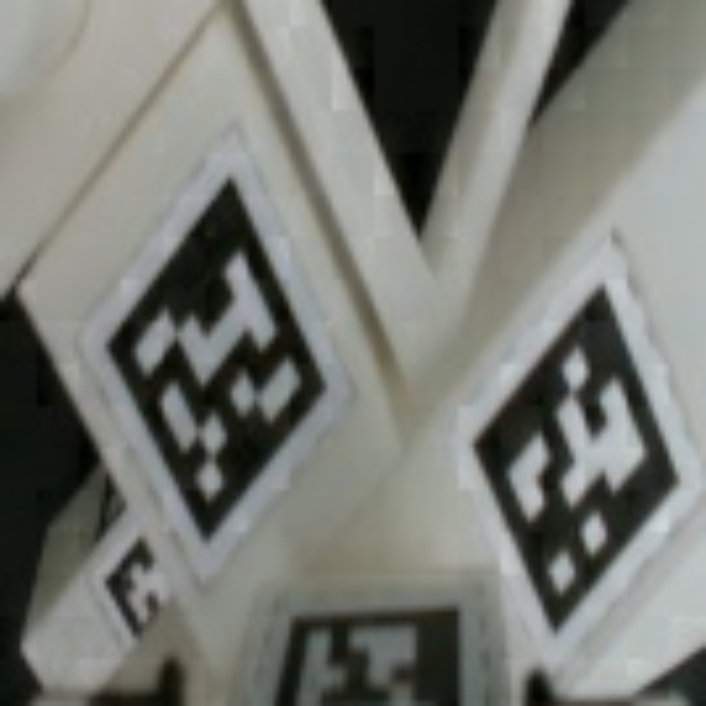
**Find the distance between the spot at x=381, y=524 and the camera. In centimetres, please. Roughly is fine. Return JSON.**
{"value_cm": 11}

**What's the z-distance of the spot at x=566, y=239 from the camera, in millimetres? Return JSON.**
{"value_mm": 105}

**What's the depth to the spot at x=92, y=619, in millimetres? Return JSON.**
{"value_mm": 181}

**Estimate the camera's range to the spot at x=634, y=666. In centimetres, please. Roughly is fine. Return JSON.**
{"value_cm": 20}

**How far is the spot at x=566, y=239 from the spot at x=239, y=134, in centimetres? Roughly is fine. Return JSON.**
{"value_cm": 4}

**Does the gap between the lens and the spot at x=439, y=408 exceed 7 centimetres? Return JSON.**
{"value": true}

